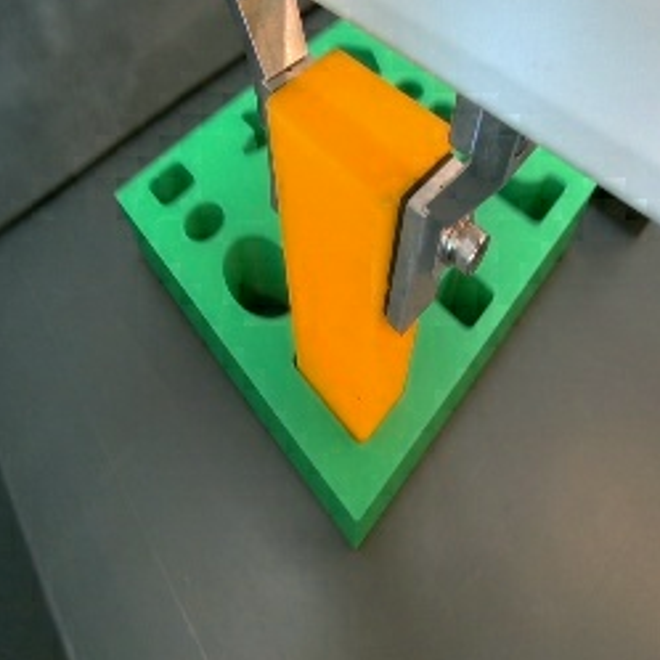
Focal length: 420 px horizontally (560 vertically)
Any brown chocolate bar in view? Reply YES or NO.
NO
i need the depth for the green board at (242,345)
A rough figure will do. Don't use digits. It may not be in the frame, in which case answer "None".
Nine inches
Report the depth value at pixel (324,534). A rough figure will do. Don't use digits.
Nine inches
